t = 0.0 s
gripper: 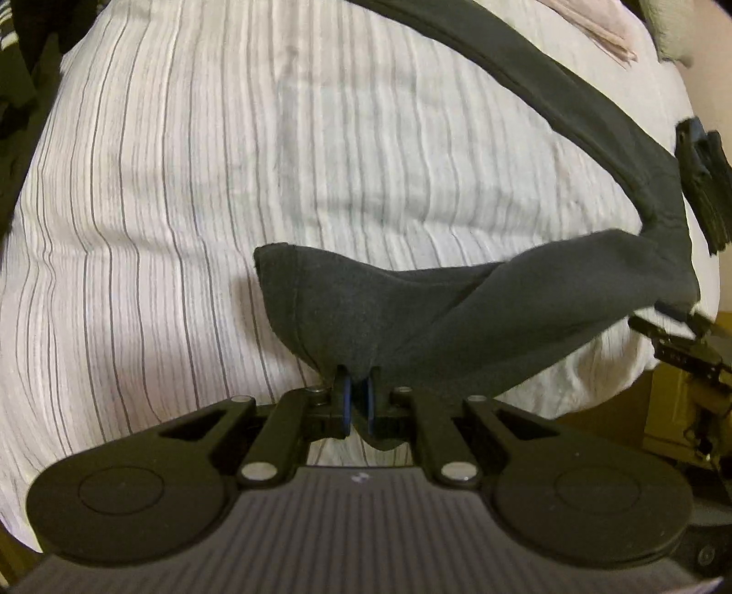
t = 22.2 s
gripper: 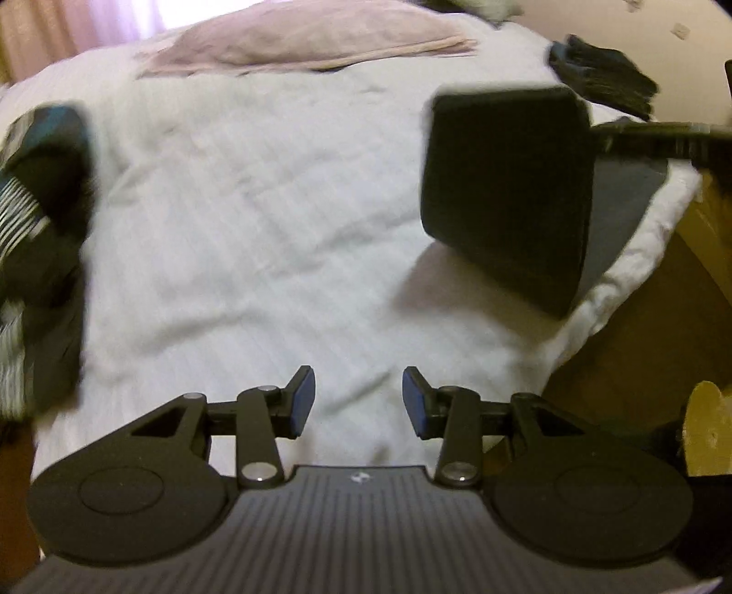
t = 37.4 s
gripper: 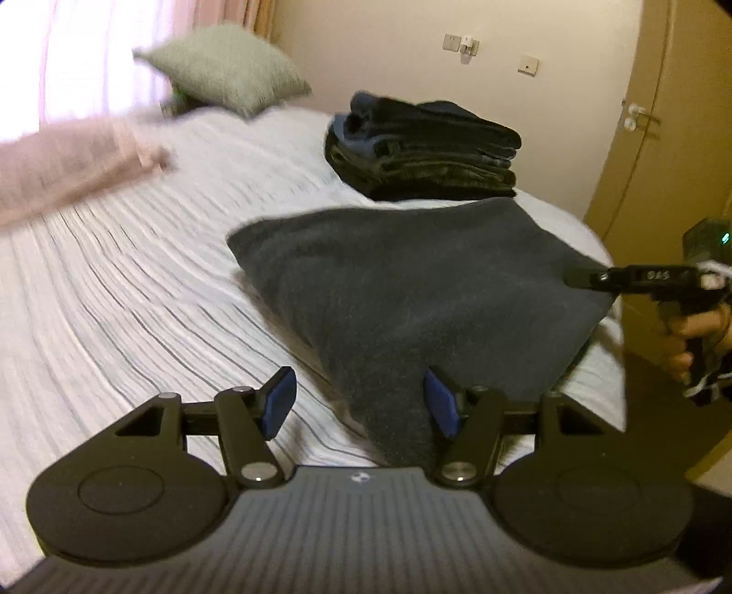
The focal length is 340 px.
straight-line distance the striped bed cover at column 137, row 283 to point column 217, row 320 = 0.09 meters
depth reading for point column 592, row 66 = 1.11 meters
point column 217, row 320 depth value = 0.24 meters
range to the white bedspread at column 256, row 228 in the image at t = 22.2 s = 0.33 meters
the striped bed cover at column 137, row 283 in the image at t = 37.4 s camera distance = 0.25 meters
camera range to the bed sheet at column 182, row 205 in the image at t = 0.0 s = 0.21 meters
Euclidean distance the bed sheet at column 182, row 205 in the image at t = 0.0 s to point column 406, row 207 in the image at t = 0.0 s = 0.17 meters
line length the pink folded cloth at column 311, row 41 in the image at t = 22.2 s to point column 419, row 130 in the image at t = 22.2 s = 0.32 meters
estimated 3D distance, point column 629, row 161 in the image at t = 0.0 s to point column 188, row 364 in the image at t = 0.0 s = 0.64 meters
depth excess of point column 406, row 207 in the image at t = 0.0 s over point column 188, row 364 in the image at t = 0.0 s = 0.05 meters
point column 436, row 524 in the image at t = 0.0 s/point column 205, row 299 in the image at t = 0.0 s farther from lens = Point column 205, row 299 in the image at t = 0.0 s
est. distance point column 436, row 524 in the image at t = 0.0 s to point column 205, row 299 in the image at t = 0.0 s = 0.21 meters
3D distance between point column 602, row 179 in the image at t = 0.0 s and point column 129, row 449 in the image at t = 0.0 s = 0.53 meters
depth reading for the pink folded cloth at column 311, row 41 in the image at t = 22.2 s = 0.51 meters
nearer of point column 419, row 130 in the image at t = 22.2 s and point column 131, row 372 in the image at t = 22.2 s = Point column 131, row 372 in the image at t = 22.2 s
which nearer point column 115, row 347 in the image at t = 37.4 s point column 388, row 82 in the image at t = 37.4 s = Point column 115, row 347 in the image at t = 37.4 s
